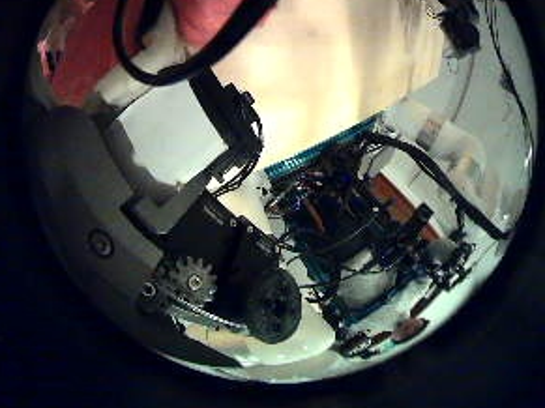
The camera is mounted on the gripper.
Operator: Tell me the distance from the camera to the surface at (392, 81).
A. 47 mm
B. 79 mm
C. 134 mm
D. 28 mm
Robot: C.
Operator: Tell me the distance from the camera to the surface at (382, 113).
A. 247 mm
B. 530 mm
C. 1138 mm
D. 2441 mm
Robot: A.
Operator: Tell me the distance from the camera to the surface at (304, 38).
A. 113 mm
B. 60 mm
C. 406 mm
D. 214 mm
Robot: B.
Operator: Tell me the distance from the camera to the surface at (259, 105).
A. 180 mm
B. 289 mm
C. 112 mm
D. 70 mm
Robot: C.
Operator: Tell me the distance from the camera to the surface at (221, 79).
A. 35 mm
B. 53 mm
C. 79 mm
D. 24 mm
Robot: C.
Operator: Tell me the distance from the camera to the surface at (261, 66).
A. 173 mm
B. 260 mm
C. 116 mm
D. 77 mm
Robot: D.
